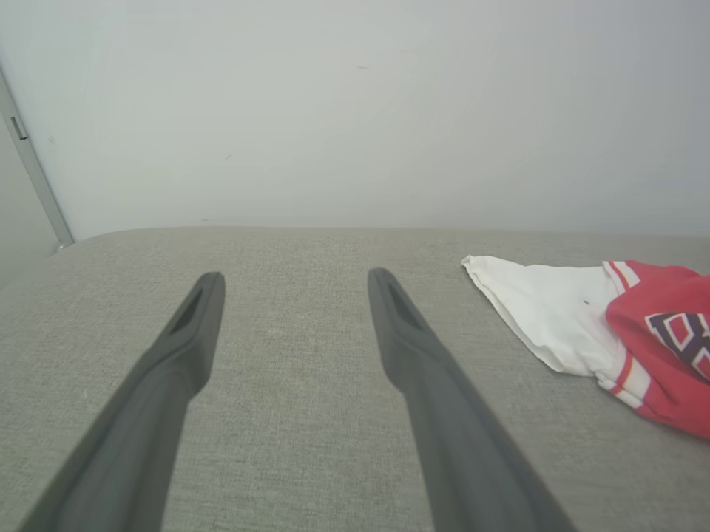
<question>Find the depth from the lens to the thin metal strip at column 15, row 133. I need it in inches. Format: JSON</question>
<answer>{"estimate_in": 19.9}</answer>
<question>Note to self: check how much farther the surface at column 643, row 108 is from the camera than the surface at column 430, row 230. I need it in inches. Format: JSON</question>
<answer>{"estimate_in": 3.2}</answer>
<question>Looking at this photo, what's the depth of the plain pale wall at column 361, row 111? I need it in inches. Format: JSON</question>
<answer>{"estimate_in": 20.3}</answer>
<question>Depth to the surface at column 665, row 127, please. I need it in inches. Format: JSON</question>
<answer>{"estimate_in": 20.6}</answer>
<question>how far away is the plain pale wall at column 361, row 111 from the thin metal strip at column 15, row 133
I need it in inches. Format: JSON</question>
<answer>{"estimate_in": 21.7}</answer>
